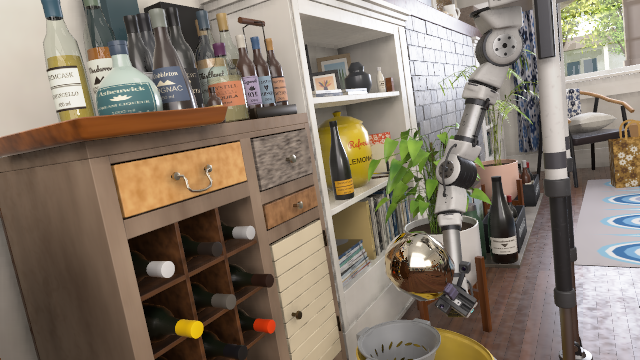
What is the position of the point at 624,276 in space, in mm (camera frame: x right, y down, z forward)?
(1362, 432, 1974)

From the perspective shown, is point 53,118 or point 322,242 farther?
point 322,242

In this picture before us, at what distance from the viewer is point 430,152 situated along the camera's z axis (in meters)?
1.657

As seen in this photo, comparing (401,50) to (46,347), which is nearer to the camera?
(46,347)

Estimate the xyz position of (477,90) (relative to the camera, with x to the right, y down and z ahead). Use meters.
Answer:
(0.431, -0.245, 1.206)

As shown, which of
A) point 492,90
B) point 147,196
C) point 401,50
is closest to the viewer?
point 147,196

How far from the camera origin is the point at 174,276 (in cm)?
90.0

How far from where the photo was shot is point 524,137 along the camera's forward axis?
4.543 meters

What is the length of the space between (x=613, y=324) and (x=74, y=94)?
72.79 inches

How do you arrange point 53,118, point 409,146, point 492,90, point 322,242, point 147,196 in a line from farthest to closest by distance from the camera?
1. point 409,146
2. point 322,242
3. point 492,90
4. point 53,118
5. point 147,196

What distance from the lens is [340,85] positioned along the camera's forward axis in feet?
6.790

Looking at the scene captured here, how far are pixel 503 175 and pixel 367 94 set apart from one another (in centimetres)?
142.2

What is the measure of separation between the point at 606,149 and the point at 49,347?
190.04 inches

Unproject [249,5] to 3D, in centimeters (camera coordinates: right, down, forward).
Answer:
(-23.0, -56.8, 143.6)

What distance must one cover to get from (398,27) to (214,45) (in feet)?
4.423

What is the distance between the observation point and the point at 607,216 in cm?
281.9

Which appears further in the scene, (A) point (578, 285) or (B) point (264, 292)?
(A) point (578, 285)

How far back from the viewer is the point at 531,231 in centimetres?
275.5

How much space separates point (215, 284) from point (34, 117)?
1.881 ft

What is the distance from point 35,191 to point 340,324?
0.944 m

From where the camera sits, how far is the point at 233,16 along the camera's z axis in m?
1.486

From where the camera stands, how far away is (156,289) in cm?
84.0

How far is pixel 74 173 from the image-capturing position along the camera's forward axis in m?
0.768
